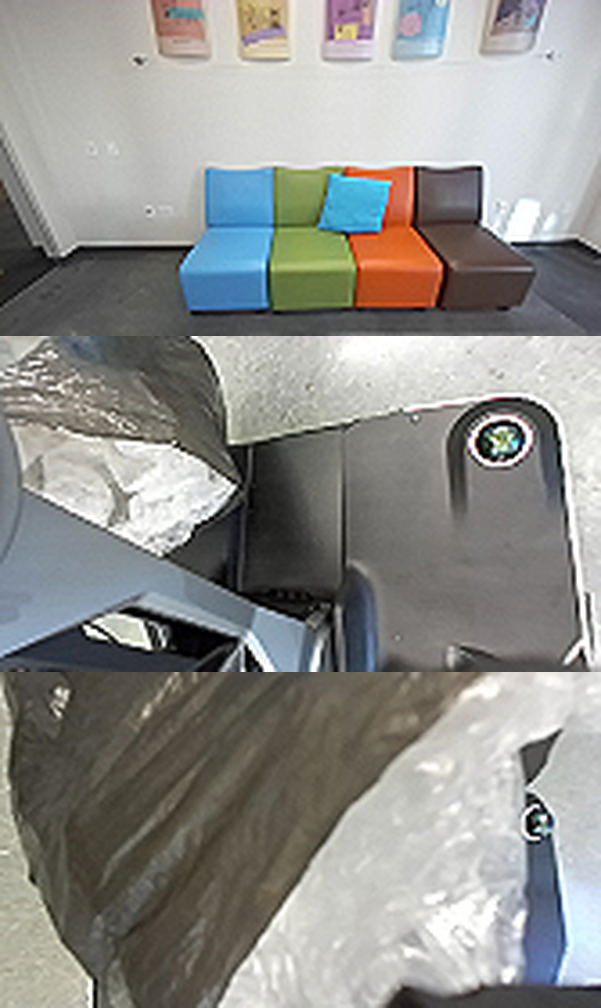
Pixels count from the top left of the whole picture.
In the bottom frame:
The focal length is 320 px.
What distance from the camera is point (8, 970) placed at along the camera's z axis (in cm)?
54.7

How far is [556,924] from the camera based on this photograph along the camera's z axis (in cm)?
54.5

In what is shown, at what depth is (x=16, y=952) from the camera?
0.547 metres

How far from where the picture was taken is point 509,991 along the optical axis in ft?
0.230

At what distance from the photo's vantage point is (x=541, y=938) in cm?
52.8

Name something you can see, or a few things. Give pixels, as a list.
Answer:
- trash bag (216,806)

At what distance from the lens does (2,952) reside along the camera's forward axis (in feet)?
1.772

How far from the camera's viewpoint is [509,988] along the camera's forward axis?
2.80 inches

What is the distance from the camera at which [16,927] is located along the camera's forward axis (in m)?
0.462
